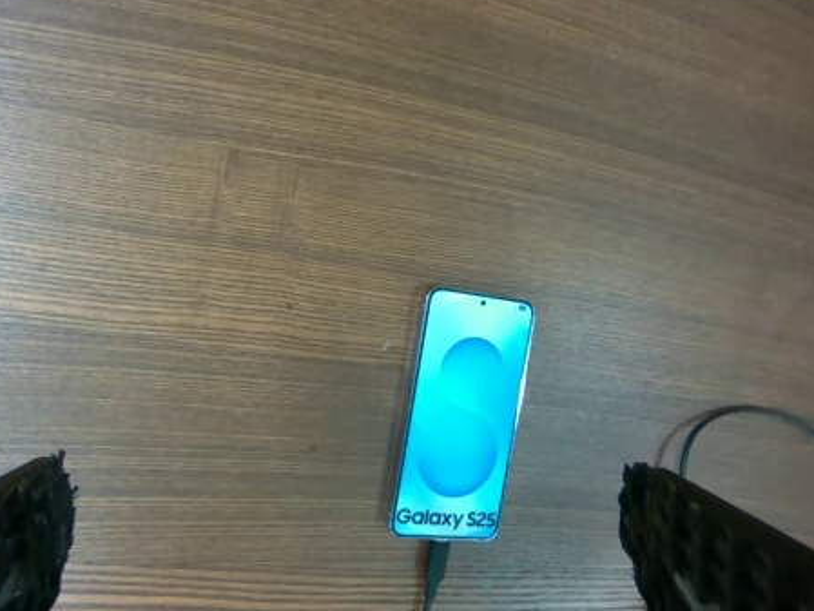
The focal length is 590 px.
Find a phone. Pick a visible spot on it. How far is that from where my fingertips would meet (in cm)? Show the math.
Where the fingertips would meet: pixel (352, 494), depth ~ 9.5 cm
Phone: pixel (475, 323), depth ~ 34.3 cm
Ahead = object depth - fingertip depth = 34.3 - 9.5 = 24.8 cm
Right of the fingertips ~ 6.9 cm
Down from the fingertips ~ -1.2 cm
Distance = sqrt(ahead**2 + right**2 + down**2) = sqrt(24.8**2 + 6.9**2 + (-1.2)**2) = 25.8 cm
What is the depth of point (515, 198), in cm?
35.7
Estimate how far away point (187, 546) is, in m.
0.311
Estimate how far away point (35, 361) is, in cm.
28.5
